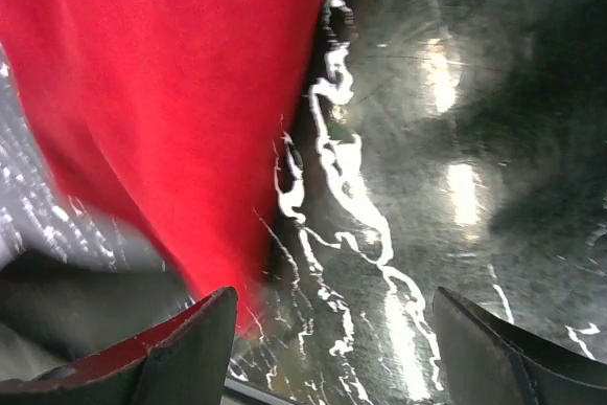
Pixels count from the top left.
What direction, left or right, puts the gripper in line with the red cloth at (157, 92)? Reply in plain English.
Left.
Suppose you drive the end effector forward by 0.13 meters. Would you still come up short of the red cloth?
nope
